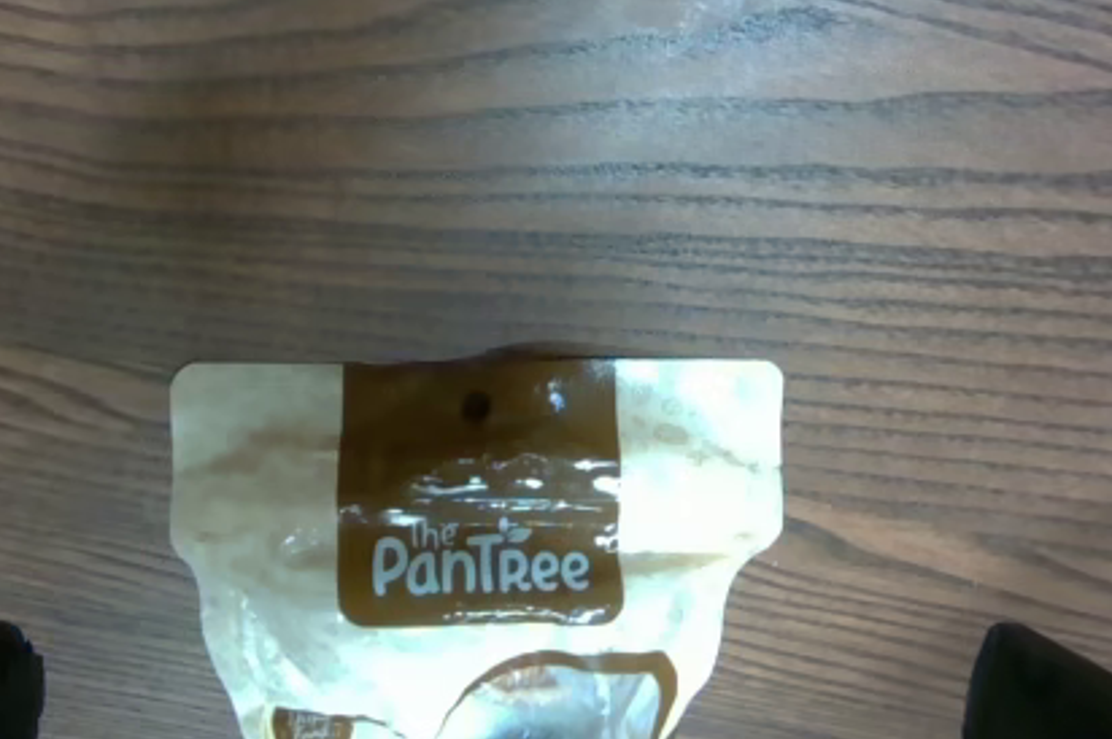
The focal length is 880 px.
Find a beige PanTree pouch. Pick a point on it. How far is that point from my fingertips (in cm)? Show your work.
Where the fingertips would meet: pixel (481, 673), depth ≈ 9.5 cm
Beige PanTree pouch: pixel (470, 527), depth ≈ 21.5 cm
Ahead = object depth − fingertip depth = 21.5 − 9.5 = 12.0 cm
Right of the fingertips ≈ -0.4 cm
Down from the fingertips ≈ 0.6 cm
Straight-line distance = √(ahead² + right² + down²) = √(12.0² + (-0.4)² + 0.6²) = 12.0 cm
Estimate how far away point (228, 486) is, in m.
0.22
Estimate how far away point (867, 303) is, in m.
0.22
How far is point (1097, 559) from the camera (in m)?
0.24
